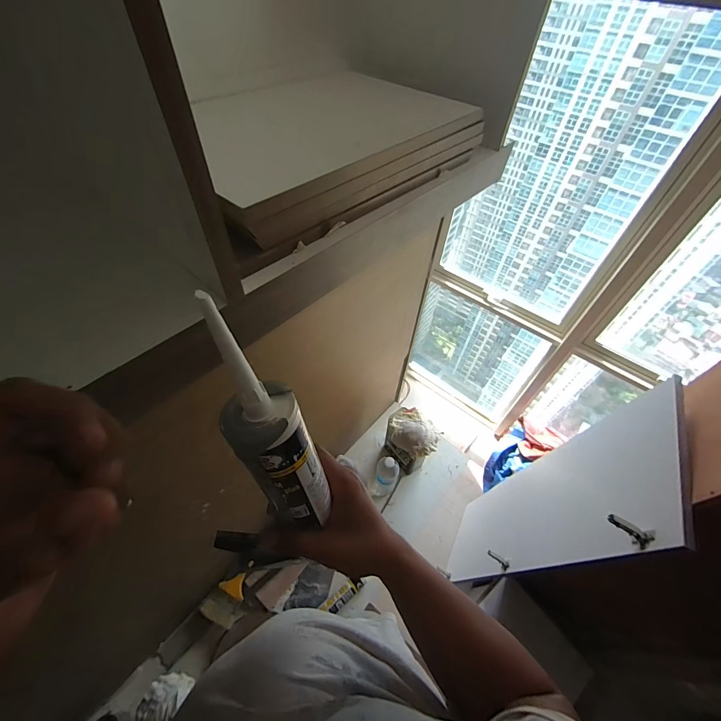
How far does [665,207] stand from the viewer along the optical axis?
3.584 feet

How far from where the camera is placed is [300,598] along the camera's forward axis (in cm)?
105.6

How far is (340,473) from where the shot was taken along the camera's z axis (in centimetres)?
31.5

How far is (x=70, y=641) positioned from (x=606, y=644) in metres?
1.612

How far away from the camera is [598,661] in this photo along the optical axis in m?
1.183

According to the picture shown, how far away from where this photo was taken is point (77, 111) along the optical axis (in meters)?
0.387

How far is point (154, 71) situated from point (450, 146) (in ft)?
1.691

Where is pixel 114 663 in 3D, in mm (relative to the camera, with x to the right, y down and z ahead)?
(-625, 770, 855)

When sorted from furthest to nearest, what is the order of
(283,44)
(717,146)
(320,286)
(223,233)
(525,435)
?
(525,435) > (717,146) > (283,44) > (320,286) > (223,233)

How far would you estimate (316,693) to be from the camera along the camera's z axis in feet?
1.010

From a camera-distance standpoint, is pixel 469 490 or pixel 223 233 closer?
pixel 223 233

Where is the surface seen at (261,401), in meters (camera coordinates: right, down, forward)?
(-0.062, 0.026, 0.211)

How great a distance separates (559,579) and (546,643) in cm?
24.4

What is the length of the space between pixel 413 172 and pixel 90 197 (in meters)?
0.462

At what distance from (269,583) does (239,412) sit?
1.097 metres

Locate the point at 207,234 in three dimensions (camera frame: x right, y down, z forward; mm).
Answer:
(-146, -120, 321)

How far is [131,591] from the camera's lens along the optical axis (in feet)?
2.696

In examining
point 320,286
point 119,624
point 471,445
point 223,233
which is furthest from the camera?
point 471,445

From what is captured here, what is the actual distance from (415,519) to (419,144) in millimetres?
1159

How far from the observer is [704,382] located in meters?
0.873

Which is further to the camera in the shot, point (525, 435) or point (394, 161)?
point (525, 435)

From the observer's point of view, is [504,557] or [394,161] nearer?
[394,161]

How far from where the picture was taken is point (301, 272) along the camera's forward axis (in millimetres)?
449
